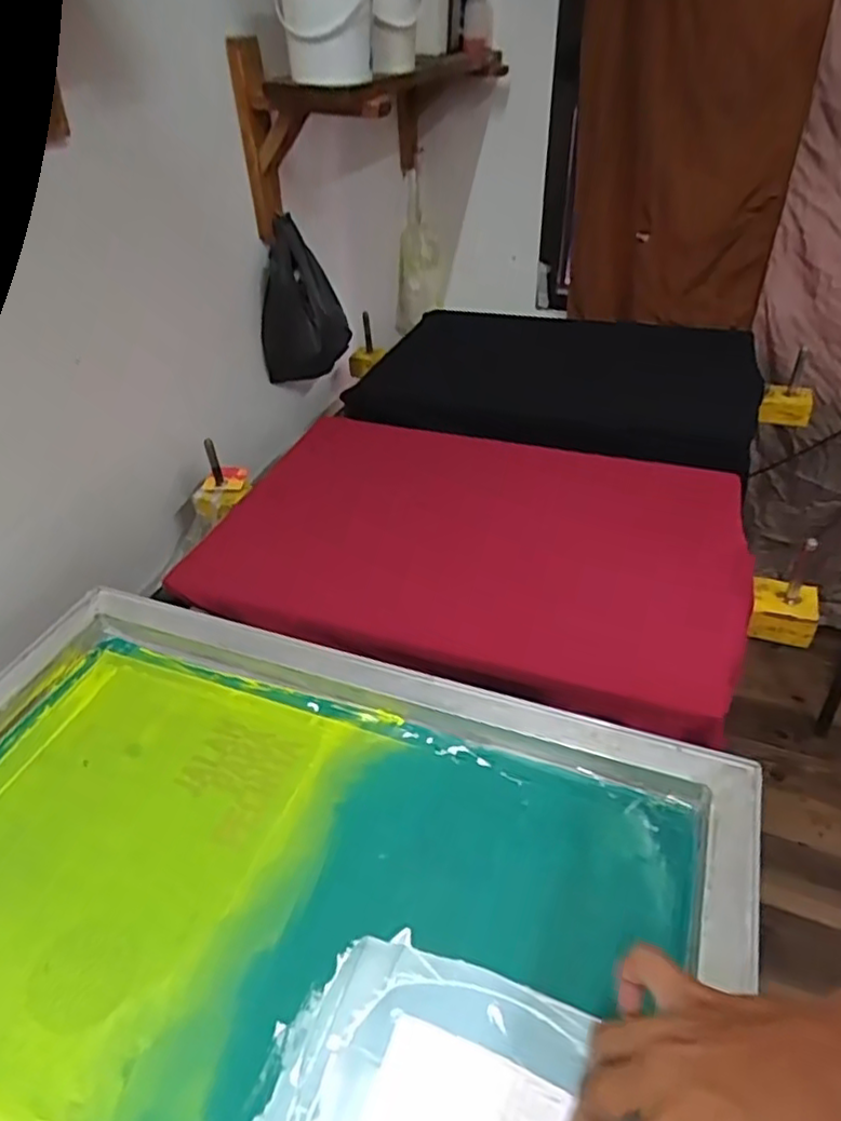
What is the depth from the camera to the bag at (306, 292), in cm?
112.4
